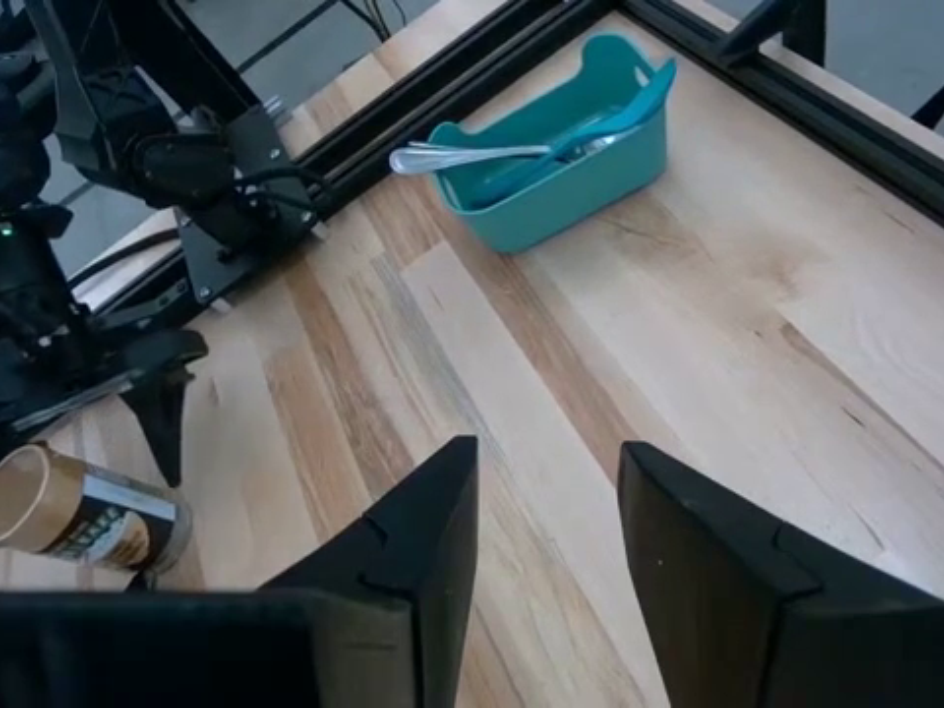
In the photo, the teal spoon is found to the right of the gripper.
The forward distance from the fingertips along the tool axis to the teal bin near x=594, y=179 is thirty-three centimetres.
The planar move that aligns the end effector with the round tan-lidded jar is twenty-six centimetres left and sixteen centimetres down.
The round tan-lidded jar sits thirty-seven centimetres from the camera.
In the wrist camera view, aligning the jaws with the teal bin takes a move of five centimetres right and two centimetres up.
